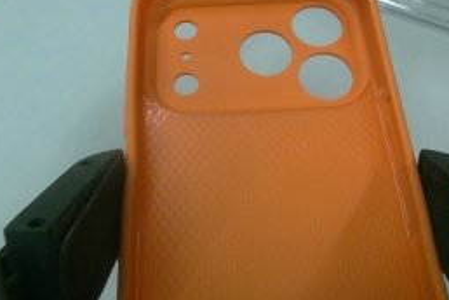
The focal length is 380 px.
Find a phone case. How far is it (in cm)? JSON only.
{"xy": [281, 264], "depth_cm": 8.1}
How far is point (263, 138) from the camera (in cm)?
9.2
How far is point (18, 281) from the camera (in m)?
0.060
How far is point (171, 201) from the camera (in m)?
0.086
